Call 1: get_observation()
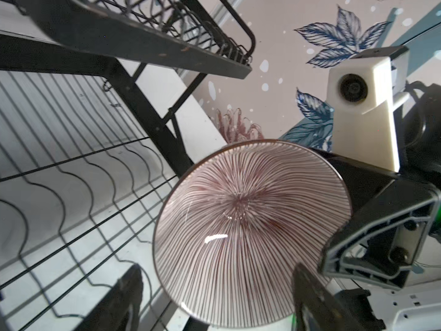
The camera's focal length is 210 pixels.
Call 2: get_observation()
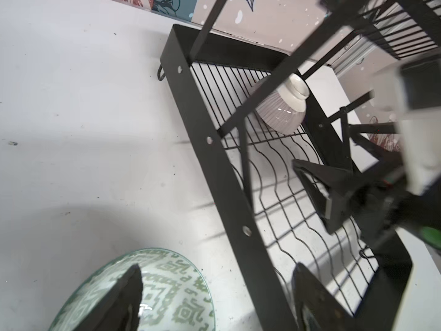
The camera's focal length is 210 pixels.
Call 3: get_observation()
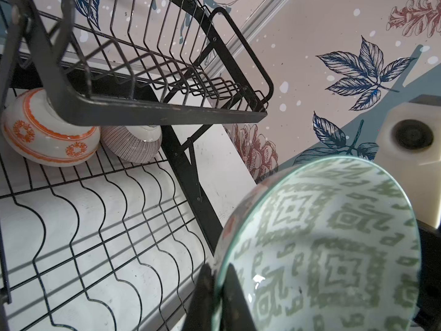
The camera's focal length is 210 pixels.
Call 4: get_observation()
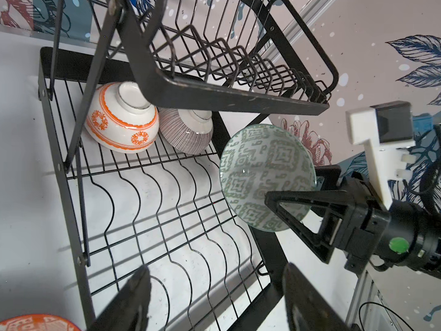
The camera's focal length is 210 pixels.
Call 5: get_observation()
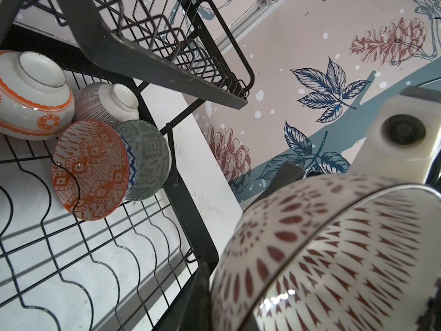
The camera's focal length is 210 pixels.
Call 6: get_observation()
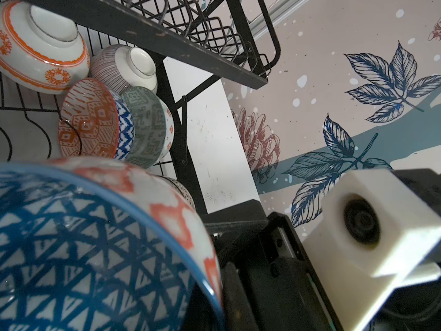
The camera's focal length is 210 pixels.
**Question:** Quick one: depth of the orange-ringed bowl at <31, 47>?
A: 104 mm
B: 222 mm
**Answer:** B

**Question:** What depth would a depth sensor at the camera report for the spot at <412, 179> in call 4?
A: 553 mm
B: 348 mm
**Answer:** A

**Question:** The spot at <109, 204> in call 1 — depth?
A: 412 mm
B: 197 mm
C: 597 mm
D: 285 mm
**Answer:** D

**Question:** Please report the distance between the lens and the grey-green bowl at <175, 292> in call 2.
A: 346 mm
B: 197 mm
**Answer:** B

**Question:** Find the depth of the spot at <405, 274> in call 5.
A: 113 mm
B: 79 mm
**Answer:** A

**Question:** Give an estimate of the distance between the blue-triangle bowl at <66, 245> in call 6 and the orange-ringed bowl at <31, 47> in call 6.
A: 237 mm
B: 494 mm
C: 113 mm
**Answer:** A

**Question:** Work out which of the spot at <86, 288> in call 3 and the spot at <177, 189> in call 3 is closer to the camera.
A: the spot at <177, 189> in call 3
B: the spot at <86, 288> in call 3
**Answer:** B

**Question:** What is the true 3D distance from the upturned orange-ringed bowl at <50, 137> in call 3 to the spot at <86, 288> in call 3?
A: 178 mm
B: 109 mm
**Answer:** A

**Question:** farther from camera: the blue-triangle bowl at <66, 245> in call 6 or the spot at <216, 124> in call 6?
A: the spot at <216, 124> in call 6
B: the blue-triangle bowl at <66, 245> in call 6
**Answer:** A

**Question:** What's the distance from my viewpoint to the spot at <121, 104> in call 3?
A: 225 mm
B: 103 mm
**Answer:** B

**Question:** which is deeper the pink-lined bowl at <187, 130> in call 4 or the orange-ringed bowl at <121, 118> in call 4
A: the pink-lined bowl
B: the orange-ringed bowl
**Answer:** A

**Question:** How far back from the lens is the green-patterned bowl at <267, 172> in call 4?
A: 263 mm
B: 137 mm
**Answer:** A

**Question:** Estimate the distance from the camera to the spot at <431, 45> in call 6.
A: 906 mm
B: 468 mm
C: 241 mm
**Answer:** B

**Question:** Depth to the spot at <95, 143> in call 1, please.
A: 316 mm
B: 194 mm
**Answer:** A

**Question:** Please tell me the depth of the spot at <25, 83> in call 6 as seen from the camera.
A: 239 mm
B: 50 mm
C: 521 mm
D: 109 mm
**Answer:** A

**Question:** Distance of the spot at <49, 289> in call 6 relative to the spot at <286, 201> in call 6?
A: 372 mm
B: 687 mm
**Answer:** B

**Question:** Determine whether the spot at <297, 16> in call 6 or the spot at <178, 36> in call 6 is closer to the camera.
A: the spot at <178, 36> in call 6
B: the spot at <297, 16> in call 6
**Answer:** A

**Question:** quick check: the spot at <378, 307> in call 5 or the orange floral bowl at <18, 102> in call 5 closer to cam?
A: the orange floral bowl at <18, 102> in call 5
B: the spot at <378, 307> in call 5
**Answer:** B

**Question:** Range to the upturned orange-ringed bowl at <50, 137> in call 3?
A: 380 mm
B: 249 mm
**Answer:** B

